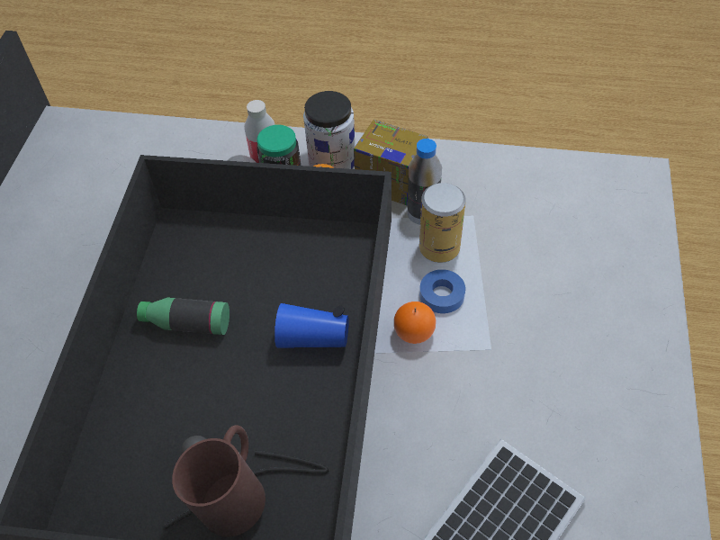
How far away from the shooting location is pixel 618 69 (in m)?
2.76

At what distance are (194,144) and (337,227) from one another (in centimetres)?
33.3

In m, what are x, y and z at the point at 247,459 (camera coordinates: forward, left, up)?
(1.051, 0.151, -0.255)

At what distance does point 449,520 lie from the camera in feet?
3.22

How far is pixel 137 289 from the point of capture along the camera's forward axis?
4.019 ft

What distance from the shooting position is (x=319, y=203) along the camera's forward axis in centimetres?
126.6

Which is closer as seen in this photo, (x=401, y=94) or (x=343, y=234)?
(x=343, y=234)

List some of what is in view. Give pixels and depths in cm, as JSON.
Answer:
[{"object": "cup", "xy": [309, 328], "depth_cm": 110.6}, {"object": "jar", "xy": [329, 130], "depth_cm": 126.7}, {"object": "box", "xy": [388, 154], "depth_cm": 125.5}]

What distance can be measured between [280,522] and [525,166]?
0.73 metres

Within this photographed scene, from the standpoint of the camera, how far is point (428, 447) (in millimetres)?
1057

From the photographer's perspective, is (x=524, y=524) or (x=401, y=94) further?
(x=401, y=94)

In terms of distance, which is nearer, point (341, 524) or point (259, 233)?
point (341, 524)

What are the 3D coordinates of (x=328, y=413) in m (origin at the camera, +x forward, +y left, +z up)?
(1.088, 0.043, -0.200)

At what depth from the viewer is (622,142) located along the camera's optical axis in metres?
2.54

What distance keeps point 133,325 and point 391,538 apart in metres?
0.50

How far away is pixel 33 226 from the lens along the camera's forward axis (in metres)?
1.31

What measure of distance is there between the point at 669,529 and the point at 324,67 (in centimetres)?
217.7

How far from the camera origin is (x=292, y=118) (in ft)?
8.72
